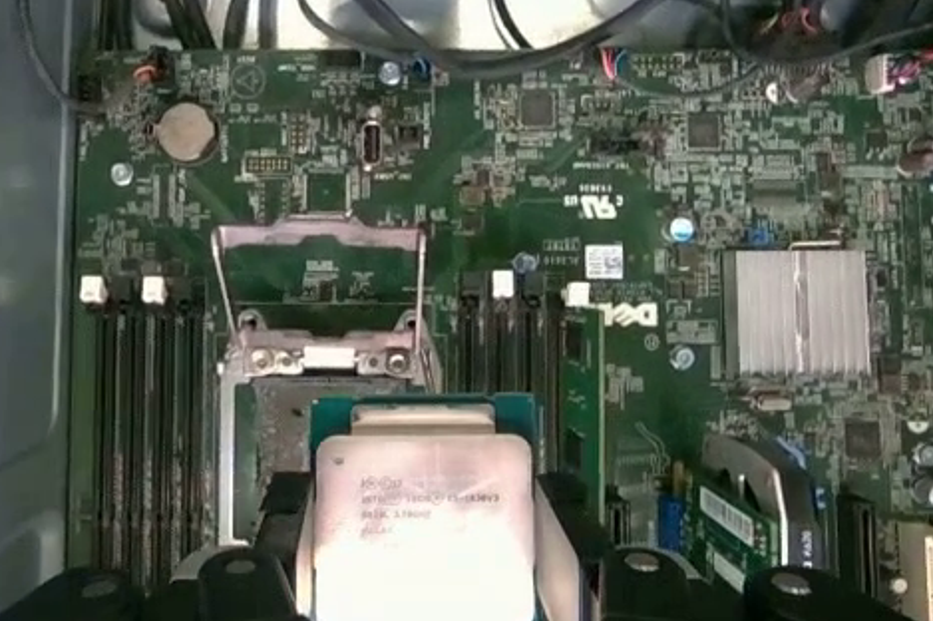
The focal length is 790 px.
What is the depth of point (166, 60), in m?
0.266
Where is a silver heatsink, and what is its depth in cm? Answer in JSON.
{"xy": [796, 305], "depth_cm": 25.9}
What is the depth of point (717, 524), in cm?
22.7
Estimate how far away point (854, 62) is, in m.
0.276
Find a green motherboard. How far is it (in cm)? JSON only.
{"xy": [585, 207], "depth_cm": 27.4}
